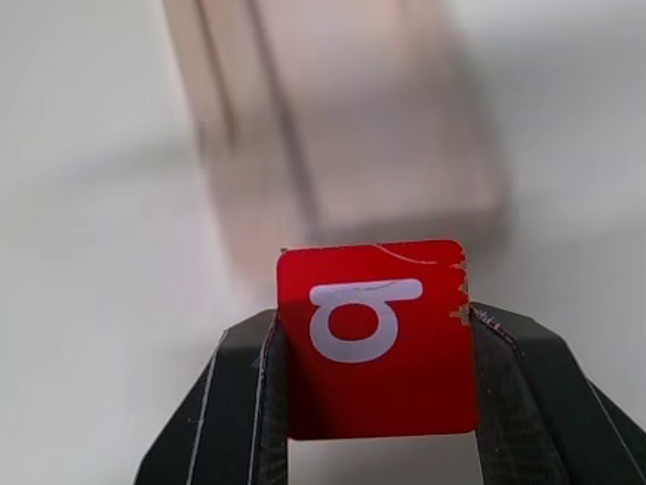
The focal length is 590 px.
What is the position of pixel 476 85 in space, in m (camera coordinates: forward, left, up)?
(0.145, -0.037, 0.038)

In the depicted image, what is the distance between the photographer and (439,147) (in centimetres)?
13.8

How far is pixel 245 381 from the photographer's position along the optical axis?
71 mm

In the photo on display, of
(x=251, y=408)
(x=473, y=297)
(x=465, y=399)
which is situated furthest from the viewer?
(x=473, y=297)

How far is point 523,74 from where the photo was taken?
147 millimetres

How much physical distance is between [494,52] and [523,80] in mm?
10

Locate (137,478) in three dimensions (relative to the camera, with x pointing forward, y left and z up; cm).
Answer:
(6.1, 2.0, -2.5)

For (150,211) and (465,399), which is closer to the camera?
(465,399)

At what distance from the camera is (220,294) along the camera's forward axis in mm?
127

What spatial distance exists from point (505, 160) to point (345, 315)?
0.223 feet

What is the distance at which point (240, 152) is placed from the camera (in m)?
0.134

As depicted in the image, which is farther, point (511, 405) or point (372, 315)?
point (372, 315)

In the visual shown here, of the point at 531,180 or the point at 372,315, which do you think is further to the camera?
the point at 531,180

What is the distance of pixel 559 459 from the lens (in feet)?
0.196

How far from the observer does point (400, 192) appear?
0.134 m

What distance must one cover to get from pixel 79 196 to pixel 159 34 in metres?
0.044

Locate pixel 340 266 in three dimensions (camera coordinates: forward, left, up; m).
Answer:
(0.096, -0.003, -0.004)

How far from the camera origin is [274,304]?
0.124 m

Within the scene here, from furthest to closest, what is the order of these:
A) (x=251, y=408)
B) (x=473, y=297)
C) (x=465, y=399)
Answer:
(x=473, y=297)
(x=465, y=399)
(x=251, y=408)

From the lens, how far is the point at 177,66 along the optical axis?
0.140 m

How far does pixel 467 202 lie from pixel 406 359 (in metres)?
0.055

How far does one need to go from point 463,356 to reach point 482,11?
0.324 feet
